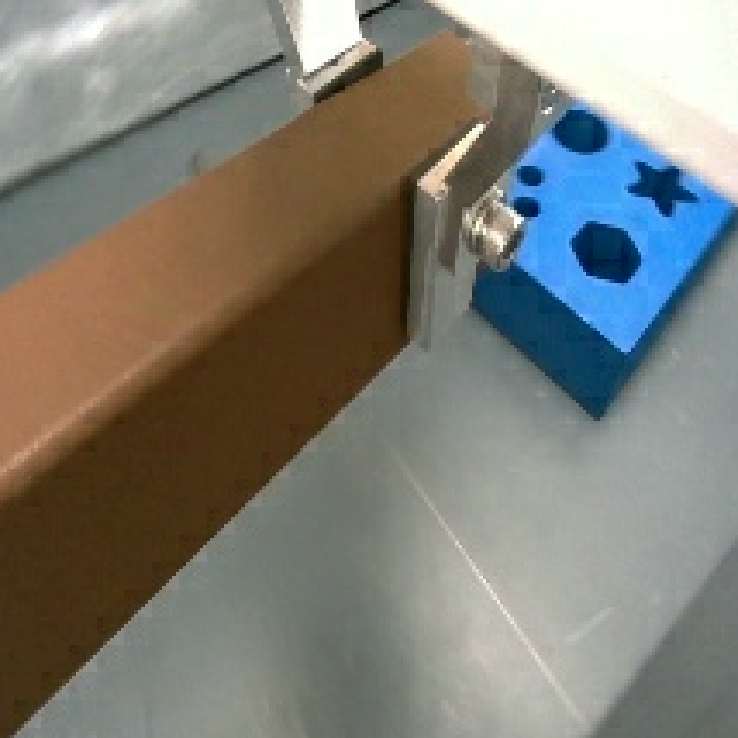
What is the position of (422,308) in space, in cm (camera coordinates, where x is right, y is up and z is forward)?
(1.3, 1.1, 13.0)

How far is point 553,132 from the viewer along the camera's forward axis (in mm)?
413

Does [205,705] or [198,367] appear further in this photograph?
[205,705]

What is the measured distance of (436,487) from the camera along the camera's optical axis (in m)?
0.315

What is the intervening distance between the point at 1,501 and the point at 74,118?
18.64 inches

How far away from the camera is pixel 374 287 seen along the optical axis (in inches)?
4.81

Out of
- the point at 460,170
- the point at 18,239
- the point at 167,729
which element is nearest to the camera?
the point at 460,170

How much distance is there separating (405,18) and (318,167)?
52.7cm

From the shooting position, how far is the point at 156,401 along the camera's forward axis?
9.1cm

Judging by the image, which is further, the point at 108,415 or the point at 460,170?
the point at 460,170

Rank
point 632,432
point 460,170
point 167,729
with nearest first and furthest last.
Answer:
point 460,170, point 167,729, point 632,432

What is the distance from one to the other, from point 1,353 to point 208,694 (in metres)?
0.214

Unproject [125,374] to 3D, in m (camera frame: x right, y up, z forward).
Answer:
(-0.040, -0.001, 0.088)

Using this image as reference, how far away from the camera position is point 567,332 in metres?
0.324

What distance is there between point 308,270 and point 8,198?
461mm

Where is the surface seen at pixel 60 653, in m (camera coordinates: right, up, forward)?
(-0.057, -0.039, 0.097)

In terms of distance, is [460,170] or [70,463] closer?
[70,463]

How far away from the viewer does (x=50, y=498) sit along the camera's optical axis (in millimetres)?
83

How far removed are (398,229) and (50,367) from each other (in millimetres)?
71

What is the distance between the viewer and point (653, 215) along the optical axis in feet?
1.145

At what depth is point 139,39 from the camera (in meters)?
0.486

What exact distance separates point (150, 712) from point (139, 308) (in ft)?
0.730

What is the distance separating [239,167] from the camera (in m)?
0.117
